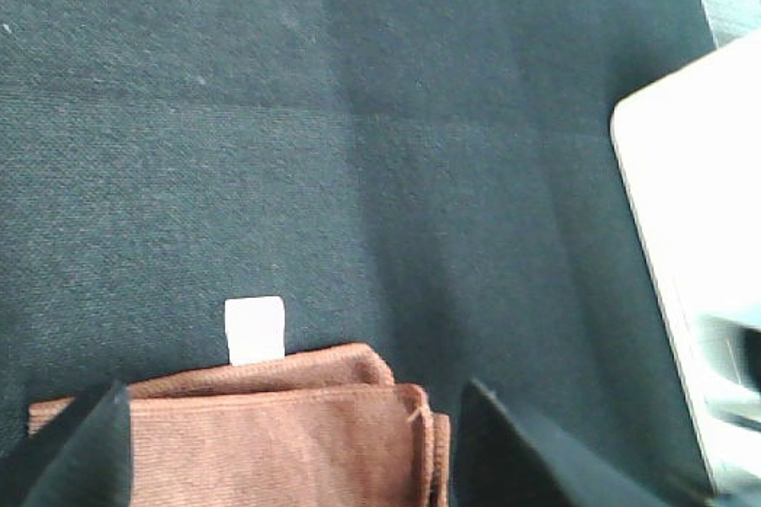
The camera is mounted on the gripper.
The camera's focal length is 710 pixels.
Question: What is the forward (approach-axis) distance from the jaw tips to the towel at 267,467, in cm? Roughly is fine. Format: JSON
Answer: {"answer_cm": 13}

